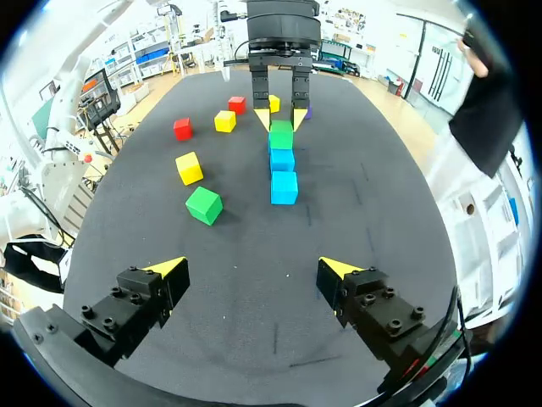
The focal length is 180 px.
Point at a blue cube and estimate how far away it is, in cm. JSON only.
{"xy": [283, 181], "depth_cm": 21.2}
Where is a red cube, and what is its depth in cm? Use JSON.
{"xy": [181, 127], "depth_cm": 28.6}
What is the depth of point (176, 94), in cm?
45.2
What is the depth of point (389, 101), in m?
2.289
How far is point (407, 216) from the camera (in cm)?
21.4
